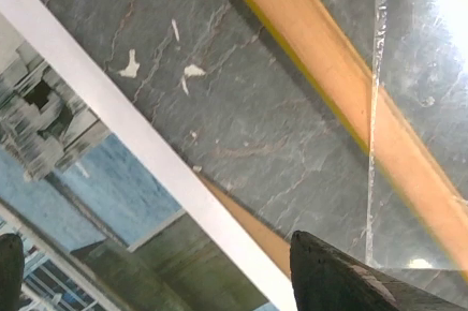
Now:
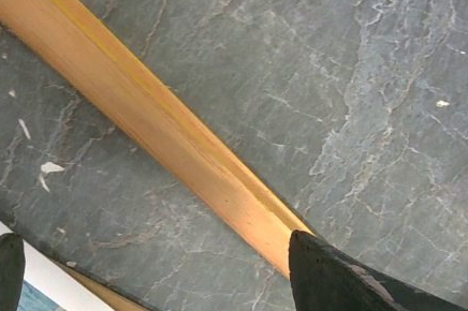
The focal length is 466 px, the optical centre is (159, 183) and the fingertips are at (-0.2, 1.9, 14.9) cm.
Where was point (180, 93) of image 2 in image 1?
[326, 6]
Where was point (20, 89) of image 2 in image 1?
out of view
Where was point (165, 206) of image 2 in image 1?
[294, 120]
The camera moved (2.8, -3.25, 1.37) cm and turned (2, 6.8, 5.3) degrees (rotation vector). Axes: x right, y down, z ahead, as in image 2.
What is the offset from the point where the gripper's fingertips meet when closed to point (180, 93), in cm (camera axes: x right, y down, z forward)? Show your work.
Same point in image 1: (326, 6)
Lens distortion: small
Without the rotation = (326, 6) rotated by (-2, -6.8, -5.3) degrees = (249, 18)
Disparity in y = 18 − 93 = -75 px
Pixels from centre = 18 − 183 = -165 px
Depth = (focal length × move down − pixels from centre × move ahead) / disparity = (466 × (-3.25) − (-165) × 1.37) / (-75) = (-1514.5 − (-226.05)) / (-75) = -1288.45 / (-75) = 17.2 cm
Right of the camera = (x − centre x) × depth / focal length = (180 − 159) × 17.2 / 466 = 0.8 cm
Down from the camera = (y − centre y) × depth / focal length = (93 − 183) × 17.2 / 466 = -3.3 cm
Offset = (right, down, depth) − fingertips = (0.8, -3.3, 17.2) − (-0.2, 1.9, 14.9) = (1.0, -5.2, 2.3) cm
Between the fingers? no
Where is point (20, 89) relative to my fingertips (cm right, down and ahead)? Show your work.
Same point in image 1: out of view, so can't triangulate
Depth ≈ 16.0 cm
Right of the camera = (x − centre x) × depth / focal length = (20 − 159) × 16.0 / 466 = -4.8 cm
Down from the camera = (y − centre y) × depth / focal length = (89 − 183) × 16.0 / 466 = -3.2 cm
Offset = (right, down, depth) − fingertips = (-4.8, -3.2, 16.0) − (-0.2, 1.9, 14.9) = (-4.6, -5.1, 1.1) cm
Between the fingers? no
